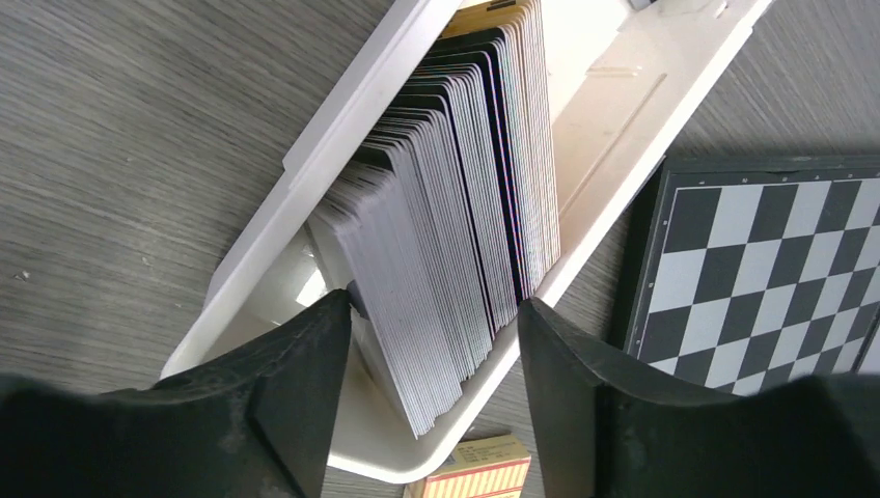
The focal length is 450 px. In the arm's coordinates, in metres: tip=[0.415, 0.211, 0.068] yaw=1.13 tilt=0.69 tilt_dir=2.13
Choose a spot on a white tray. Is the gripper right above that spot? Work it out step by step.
White tray: at (636, 62)
Where the gripper would land: (433, 301)
Gap right in the picture ~ 0.102 m
Gap up in the picture ~ 0.080 m
Picture right, in the arm's axes = (cos(yaw), sin(yaw)) = (cos(1.13), sin(1.13)) = (0.427, 0.904)
Picture up, in the arm's axes = (-sin(yaw), cos(yaw)) = (-0.904, 0.427)
Move = gap right * picture right + gap up * picture up = 0.102 * (0.427, 0.904) + 0.080 * (-0.904, 0.427) = (-0.029, 0.126) m
Goal = tip + move = (0.415, 0.211) + (-0.029, 0.126) = (0.386, 0.337) m
Length of the move = sqrt((-0.029)**2 + 0.126**2) = 0.129 m
Lined up (within 0.02 m)? 0.129 >= 0.02, so no
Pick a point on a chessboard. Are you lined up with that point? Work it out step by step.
Chessboard: at (749, 306)
Where the gripper would land: (433, 301)
Gap right in the picture ~ 0.241 m
Gap up in the picture ~ -0.062 m
Picture right, in the arm's axes = (cos(yaw), sin(yaw)) = (cos(1.13), sin(1.13)) = (0.427, 0.904)
Picture up, in the arm's axes = (-sin(yaw), cos(yaw)) = (-0.904, 0.427)
Move = gap right * picture right + gap up * picture up = 0.241 * (0.427, 0.904) + (-0.062) * (-0.904, 0.427) = (0.159, 0.191) m
Goal = tip + move = (0.415, 0.211) + (0.159, 0.191) = (0.574, 0.402) m
Length of the move = sqrt(0.159**2 + 0.191**2) = 0.249 m
Lined up (within 0.02 m)? 0.249 >= 0.02, so no
